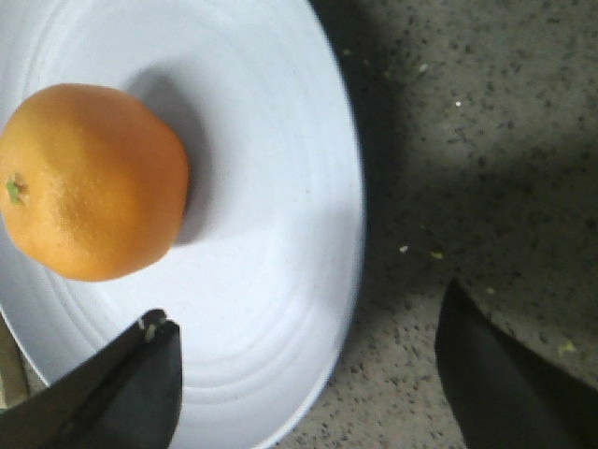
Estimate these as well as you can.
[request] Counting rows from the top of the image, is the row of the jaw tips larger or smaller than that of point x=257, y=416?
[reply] smaller
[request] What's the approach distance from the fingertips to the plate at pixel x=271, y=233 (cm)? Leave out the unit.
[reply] 6.9
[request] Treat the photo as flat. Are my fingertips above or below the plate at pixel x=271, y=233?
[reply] below
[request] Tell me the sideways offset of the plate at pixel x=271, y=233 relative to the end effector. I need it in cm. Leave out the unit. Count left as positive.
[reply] +1.3
